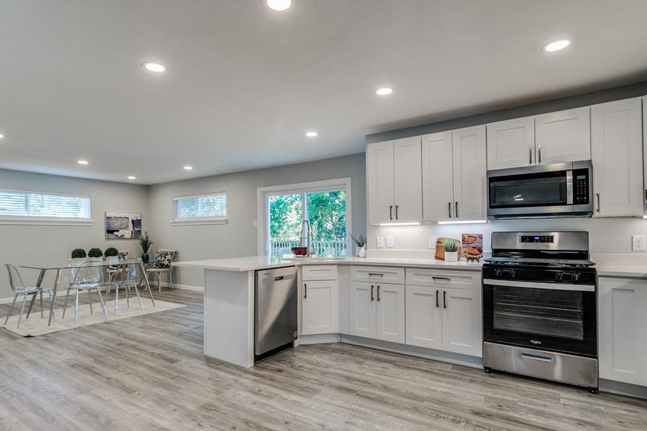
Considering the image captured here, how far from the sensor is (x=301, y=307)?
3781 millimetres

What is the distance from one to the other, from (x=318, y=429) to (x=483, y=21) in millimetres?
2680

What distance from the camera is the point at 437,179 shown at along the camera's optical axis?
3.61m

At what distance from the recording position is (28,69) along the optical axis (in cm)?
262

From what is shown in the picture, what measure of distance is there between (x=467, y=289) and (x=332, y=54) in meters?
2.27

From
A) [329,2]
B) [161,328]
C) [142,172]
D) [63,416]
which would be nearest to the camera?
[329,2]

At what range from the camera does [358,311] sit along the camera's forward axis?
3684 millimetres

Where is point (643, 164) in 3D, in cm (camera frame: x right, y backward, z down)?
(254, -271, -41)

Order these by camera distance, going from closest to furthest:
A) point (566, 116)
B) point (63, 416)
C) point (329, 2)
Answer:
1. point (329, 2)
2. point (63, 416)
3. point (566, 116)

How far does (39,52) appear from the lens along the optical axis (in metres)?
2.38

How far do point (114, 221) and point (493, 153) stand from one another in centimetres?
798

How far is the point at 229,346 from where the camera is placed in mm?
3318

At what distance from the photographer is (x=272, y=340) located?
3415 mm

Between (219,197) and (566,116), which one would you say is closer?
(566,116)

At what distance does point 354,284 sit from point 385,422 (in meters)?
1.63

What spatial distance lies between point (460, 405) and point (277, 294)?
1.90 meters

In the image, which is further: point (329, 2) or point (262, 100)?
point (262, 100)

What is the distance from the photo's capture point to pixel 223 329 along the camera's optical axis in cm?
337

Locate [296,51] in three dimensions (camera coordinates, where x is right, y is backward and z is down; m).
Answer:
(-0.19, -2.39, -1.12)

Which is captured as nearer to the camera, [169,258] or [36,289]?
[36,289]

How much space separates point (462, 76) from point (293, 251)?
2.69 m

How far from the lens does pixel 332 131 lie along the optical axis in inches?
168

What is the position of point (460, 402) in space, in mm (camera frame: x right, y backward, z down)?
(995, -2445, 1358)
